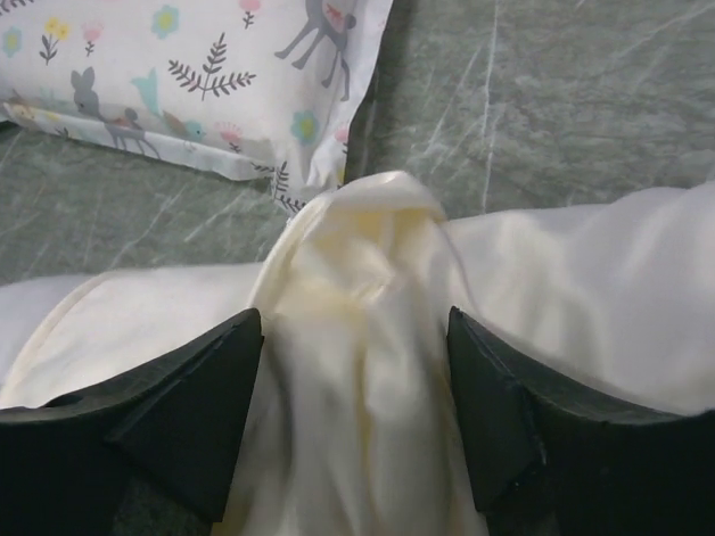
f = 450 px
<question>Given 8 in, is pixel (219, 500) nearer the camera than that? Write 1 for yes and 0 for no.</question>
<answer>1</answer>
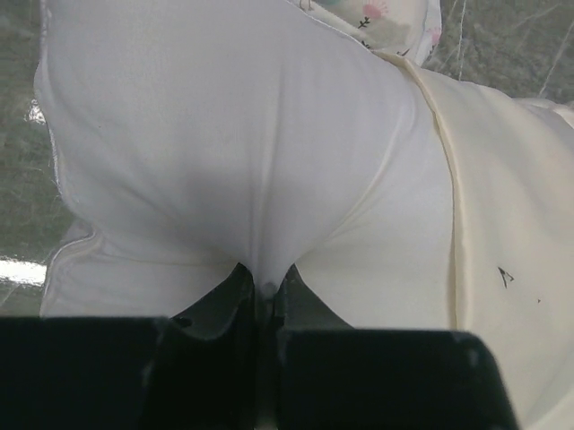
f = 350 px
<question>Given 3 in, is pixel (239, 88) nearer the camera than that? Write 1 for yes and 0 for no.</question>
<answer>0</answer>
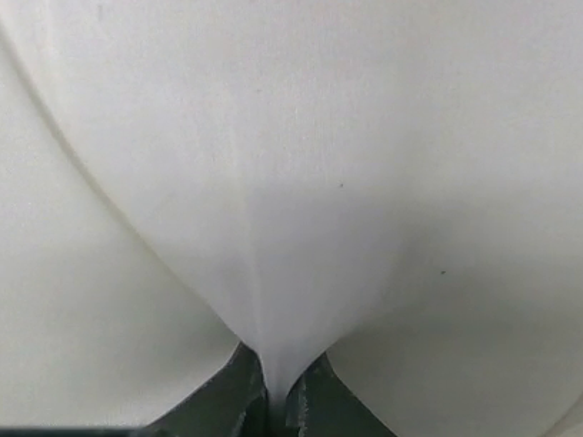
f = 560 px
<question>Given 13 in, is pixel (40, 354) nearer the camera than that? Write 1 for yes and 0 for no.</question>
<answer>1</answer>
